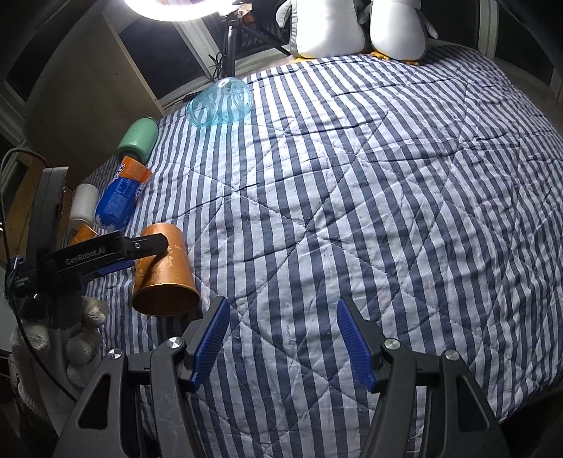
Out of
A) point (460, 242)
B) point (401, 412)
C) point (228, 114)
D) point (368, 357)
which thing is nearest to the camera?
point (401, 412)

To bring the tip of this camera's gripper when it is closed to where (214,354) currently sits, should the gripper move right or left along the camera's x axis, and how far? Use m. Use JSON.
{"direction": "left", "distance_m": 0.032}

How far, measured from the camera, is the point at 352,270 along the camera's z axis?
185 mm

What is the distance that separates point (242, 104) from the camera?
0.284 metres

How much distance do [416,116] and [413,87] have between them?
91mm

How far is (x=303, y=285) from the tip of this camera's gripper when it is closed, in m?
0.066

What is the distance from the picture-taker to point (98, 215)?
0.834 ft

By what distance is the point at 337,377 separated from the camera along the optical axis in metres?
0.156

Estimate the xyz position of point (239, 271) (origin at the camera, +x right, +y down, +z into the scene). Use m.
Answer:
(-0.043, 0.027, 0.215)

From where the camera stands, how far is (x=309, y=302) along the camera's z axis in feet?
0.612

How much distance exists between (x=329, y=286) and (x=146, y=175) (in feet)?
1.099

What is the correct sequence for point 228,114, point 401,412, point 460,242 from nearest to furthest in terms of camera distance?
point 401,412 < point 460,242 < point 228,114

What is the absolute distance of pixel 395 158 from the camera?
8.16 inches

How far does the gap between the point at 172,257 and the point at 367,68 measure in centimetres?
43.8

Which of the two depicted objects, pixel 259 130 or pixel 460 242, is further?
pixel 259 130

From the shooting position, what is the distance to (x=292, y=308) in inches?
7.42

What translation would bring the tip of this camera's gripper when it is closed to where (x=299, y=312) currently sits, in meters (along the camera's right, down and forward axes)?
(0.014, 0.023, 0.057)

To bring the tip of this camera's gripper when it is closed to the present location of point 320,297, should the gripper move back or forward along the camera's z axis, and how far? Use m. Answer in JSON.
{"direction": "forward", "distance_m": 0.055}

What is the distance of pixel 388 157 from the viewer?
0.687 ft

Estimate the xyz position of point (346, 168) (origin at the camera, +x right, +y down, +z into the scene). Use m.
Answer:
(0.070, -0.083, 0.222)

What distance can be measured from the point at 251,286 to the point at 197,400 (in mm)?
144

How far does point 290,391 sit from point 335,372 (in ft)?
0.143

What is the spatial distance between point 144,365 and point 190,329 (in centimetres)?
3.0

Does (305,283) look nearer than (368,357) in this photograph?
No

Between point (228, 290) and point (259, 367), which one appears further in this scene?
point (228, 290)

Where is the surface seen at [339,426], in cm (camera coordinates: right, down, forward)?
(5.1, 16.2, 13.7)

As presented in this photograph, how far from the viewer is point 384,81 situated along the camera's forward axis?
0.846ft
